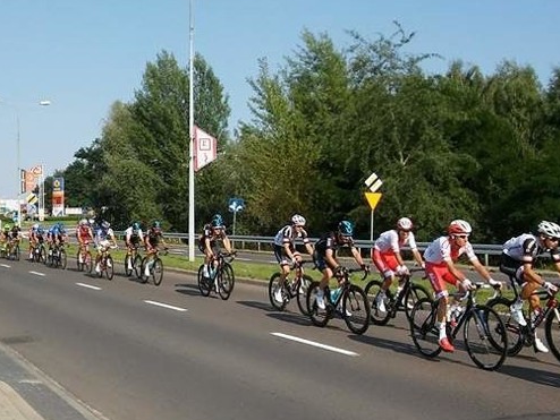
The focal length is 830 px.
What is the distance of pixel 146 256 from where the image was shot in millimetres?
23187

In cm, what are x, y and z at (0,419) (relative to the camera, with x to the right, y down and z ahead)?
(-233, 175, 690)

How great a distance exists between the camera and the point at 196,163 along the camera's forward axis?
98.2ft

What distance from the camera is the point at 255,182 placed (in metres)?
52.7

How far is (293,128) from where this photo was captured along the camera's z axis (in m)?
54.0

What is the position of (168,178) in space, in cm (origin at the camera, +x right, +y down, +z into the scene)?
(-869, -248, 6421)

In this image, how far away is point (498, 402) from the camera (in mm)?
7994

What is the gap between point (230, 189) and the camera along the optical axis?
57200mm

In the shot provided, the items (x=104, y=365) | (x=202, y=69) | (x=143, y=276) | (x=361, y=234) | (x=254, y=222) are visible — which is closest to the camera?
(x=104, y=365)

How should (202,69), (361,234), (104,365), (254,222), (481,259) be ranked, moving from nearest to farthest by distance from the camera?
(104,365)
(481,259)
(361,234)
(254,222)
(202,69)

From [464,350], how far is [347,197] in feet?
117

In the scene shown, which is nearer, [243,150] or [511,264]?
[511,264]

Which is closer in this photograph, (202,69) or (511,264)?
(511,264)

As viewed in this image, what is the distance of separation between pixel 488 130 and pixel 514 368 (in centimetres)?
3910

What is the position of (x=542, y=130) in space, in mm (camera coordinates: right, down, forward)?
(16831, -5094, 52896)

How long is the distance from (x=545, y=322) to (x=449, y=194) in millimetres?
31798

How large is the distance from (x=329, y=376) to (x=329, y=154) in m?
39.8

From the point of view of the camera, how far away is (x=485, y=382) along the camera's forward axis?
9.03 metres

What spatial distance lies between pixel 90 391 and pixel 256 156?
44056 mm

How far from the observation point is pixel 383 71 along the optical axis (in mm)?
43099

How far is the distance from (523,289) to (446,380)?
1.83m

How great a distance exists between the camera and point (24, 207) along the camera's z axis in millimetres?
56385

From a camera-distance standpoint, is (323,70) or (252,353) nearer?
(252,353)
